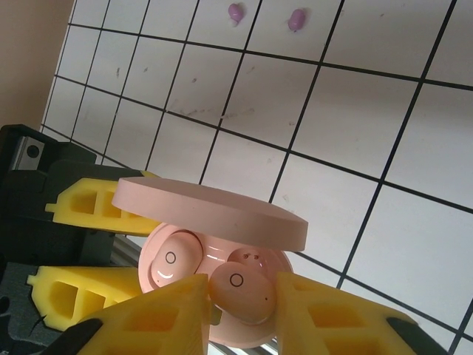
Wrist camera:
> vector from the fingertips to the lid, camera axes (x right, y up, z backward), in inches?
(-0.4, 1.1, 1.0)
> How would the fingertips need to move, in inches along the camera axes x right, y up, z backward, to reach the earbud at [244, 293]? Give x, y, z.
(0.0, 0.1, 0.3)
